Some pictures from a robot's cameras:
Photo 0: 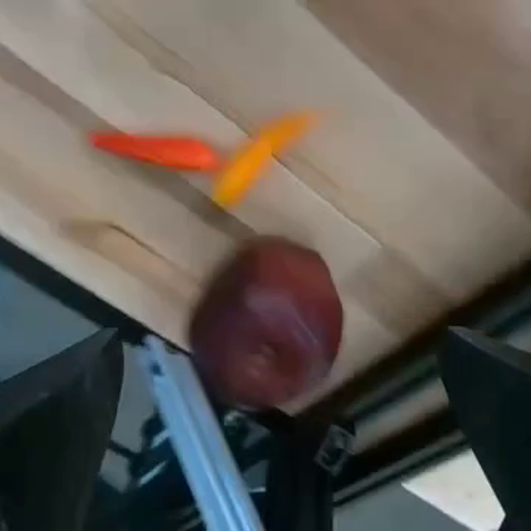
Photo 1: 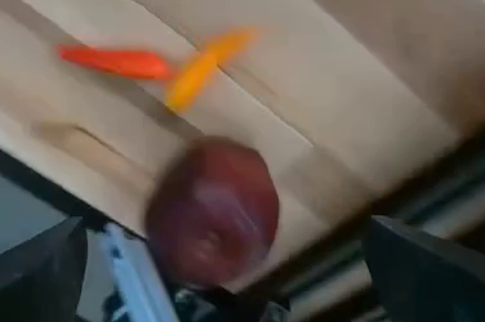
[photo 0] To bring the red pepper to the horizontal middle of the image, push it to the right.
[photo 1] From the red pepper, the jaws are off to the right as seen in the photo.
